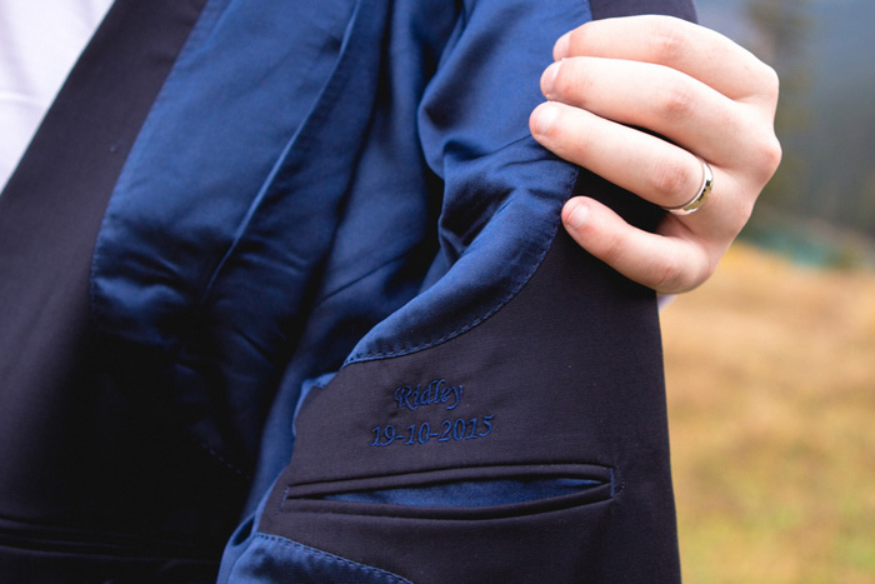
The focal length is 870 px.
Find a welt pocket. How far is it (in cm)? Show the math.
Position in the image: (461, 492)
Edge pixels: (281, 504), (621, 487)
Size in pixels = √((621 - 281)² + (504 - 487)²) = 340 px
Actual size ≈ 12.4 cm
Depth = focal length · actual size / size in pixels = 870 · 12.4 / 340 = 31.7 cm
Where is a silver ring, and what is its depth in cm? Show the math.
Position in the image: (699, 195)
Edge pixels: (681, 214), (710, 168)
Size in pixels = √((710 - 681)² + (214 - 168)²) = 54 px
Actual size ≈ 2.0 cm
Depth = focal length · actual size / size in pixels = 870 · 2.0 / 54 = 32.2 cm
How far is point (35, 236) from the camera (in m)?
0.36
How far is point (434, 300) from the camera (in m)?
0.32
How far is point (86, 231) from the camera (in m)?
0.35
